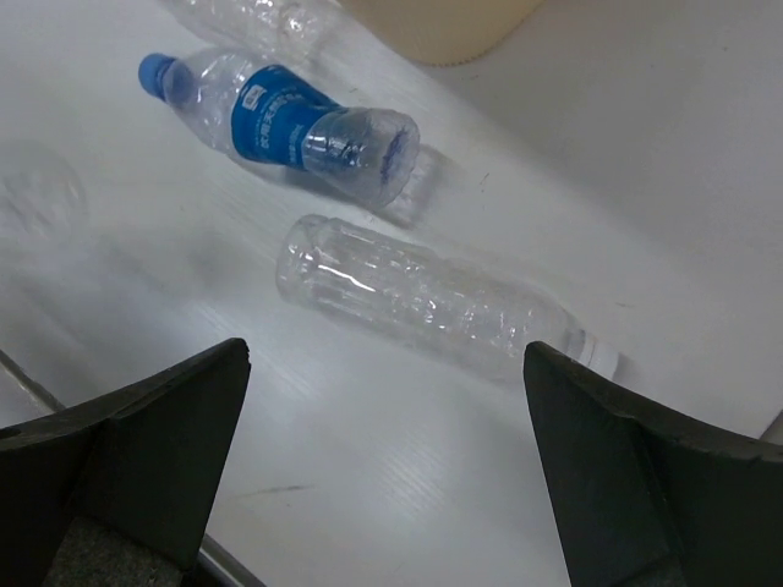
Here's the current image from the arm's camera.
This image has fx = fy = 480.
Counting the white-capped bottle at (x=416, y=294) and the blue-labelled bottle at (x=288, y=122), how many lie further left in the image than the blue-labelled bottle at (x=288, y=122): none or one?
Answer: none
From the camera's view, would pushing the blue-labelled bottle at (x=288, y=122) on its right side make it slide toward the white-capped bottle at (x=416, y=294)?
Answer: no
